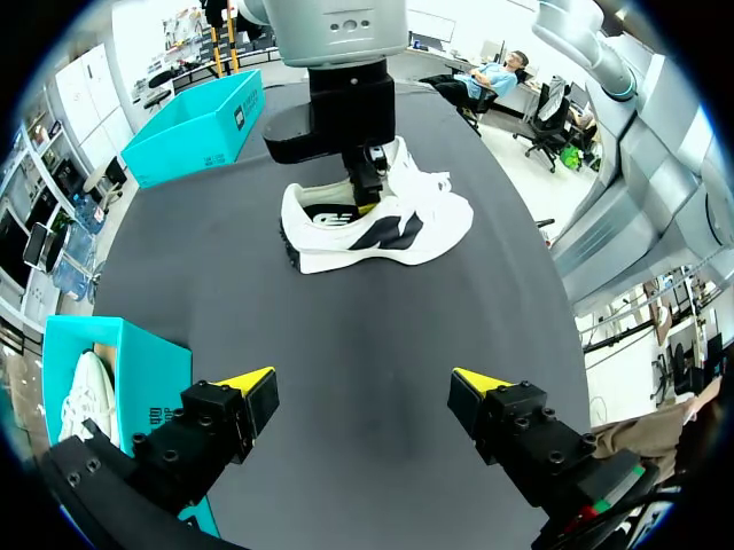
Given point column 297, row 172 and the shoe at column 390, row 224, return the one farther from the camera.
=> It would be point column 297, row 172.
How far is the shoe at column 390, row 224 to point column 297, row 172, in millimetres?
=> Somewhere around 255 millimetres.
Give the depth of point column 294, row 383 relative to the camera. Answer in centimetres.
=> Roughly 26.7 centimetres.
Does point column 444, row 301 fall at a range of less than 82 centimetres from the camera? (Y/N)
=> Y
